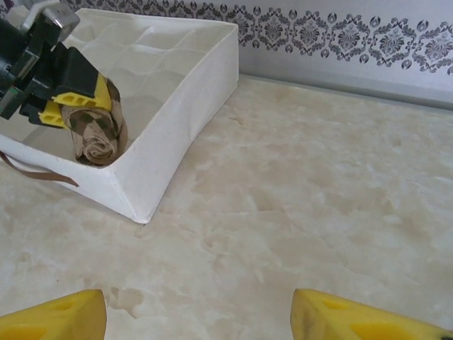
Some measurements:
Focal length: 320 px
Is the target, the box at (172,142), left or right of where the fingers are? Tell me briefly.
The box at (172,142) is positioned to the gripper's left.

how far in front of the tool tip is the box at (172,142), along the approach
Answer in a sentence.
The forward offset of the box at (172,142) from the gripper's fingertips along the tool axis is 0.315 meters.

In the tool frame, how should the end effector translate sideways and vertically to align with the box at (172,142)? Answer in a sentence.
Move the gripper 0.029 meters to the left and 0.052 meters down.

